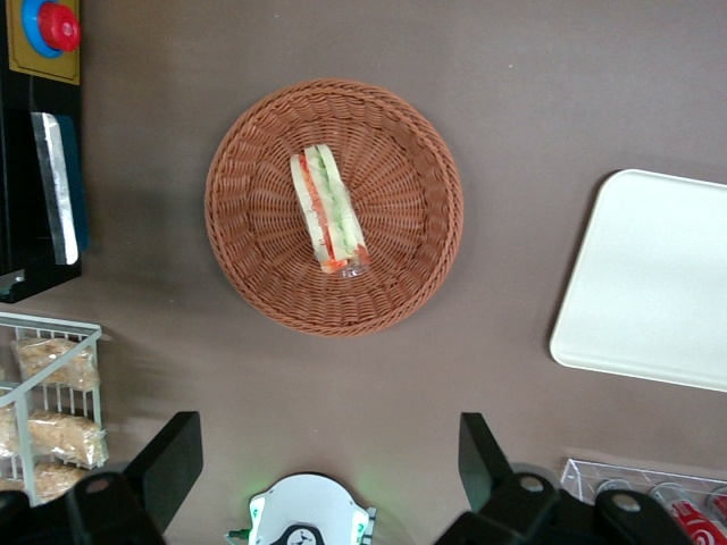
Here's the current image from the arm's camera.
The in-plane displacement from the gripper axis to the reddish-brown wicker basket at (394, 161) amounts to 5 cm to the right and 13 cm up.
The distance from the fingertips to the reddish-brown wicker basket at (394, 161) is 41 cm.
